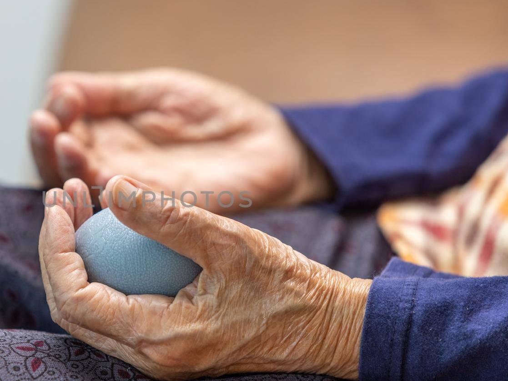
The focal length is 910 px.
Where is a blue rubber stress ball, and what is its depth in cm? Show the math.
Pixel: (130, 258)
Endpoints: (75, 234), (188, 283)
Apparent size = sqrt((188 - 75)**2 + (283 - 234)**2) = 123 px
Real size ~ 5.5 cm
Depth = focal length * real size / apparent size = 910 * 5.5 / 123 = 40.7 cm
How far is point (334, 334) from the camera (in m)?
0.405
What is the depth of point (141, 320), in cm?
38.8
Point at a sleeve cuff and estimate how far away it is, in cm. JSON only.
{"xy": [389, 325], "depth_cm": 39.8}
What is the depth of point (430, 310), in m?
0.397
